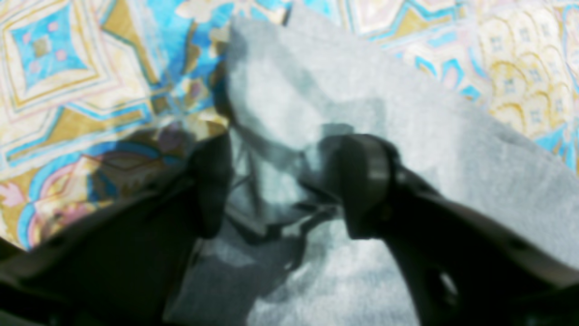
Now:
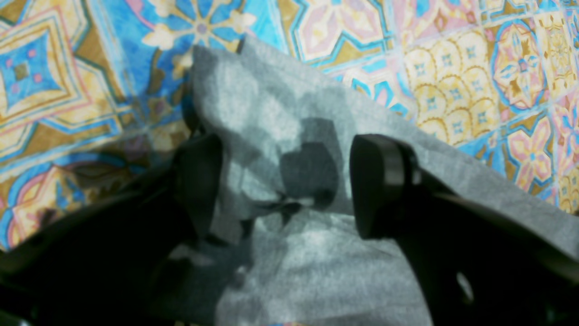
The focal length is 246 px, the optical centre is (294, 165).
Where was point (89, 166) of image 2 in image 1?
[121, 156]
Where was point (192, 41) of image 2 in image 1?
[232, 12]
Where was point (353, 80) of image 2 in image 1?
[416, 58]
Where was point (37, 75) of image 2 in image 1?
[60, 52]
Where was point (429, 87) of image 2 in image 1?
[506, 66]
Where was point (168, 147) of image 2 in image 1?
[204, 136]
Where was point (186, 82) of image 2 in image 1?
[225, 60]
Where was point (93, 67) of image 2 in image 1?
[123, 43]
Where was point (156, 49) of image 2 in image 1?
[192, 21]
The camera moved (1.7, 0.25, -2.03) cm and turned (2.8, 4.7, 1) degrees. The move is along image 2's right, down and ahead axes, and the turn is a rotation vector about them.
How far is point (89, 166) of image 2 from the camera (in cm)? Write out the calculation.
Match in image 1: (121, 156)
Lens distortion: small
Corrected for the turn = (121, 156) rotated by (-2.8, -4.7, -1) degrees = (89, 171)
Shift in y = 171 - 166 = 5 px, too small to triangulate
Depth ≈ 12.8 cm
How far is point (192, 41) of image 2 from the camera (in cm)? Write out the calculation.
Match in image 1: (232, 12)
Lens distortion: small
Corrected for the turn = (232, 12) rotated by (-2.8, -4.7, -1) degrees = (210, 26)
Shift in x = 210 - 192 = 18 px
Pixels from centre = 210 - 294 = -84 px
Depth = (focal length × move right - pixels from centre × move ahead) / shift = (246 × 1.7 - (-84) × (-2.03)) / 18 = (418.2 - 170.52) / 18 = 247.68 / 18 = 13.8 cm
